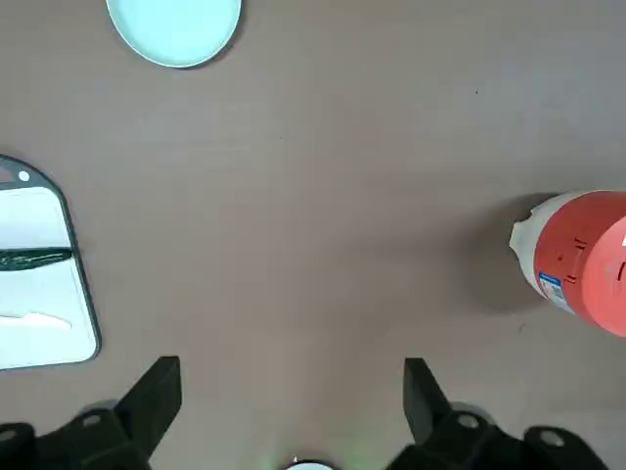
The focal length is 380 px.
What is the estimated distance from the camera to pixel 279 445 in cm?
70.8

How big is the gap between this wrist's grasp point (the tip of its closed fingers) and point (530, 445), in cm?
8.9

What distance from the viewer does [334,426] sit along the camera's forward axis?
69.9 centimetres

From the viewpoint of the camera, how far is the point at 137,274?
2.072 ft

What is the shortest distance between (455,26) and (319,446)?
74.3cm

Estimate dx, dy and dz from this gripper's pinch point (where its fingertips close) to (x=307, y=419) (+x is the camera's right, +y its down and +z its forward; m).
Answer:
(-0.005, 0.279, 0.540)

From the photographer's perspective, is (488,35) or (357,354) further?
(357,354)

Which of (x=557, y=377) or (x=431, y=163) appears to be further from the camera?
(x=557, y=377)

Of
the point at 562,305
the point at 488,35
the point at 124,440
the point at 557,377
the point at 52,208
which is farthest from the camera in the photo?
the point at 557,377

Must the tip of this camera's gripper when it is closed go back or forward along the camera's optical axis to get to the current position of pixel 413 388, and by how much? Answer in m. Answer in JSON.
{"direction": "back", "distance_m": 0.033}

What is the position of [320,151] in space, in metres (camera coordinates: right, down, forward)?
(0.009, -0.137, 0.586)

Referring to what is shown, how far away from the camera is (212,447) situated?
0.710 m

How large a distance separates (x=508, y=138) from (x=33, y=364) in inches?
34.78

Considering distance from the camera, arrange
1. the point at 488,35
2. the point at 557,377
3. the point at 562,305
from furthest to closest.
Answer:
the point at 557,377 > the point at 488,35 > the point at 562,305

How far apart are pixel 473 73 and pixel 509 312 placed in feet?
1.292

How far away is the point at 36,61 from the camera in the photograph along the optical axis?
555mm

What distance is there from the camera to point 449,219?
0.610 metres

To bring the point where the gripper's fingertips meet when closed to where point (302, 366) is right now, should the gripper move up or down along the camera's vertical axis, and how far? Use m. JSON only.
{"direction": "down", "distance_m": 0.172}

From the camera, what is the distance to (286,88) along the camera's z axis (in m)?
0.565

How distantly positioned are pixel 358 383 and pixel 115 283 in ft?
1.489

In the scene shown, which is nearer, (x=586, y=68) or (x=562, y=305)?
(x=562, y=305)

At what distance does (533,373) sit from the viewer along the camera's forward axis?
67.4cm

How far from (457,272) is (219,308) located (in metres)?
0.404

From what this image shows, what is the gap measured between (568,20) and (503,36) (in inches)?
3.69

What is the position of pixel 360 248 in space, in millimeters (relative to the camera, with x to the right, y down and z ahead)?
(75, 13, 621)

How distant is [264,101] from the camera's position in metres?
0.569

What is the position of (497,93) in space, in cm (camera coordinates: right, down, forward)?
(27.5, -22.1, 56.6)
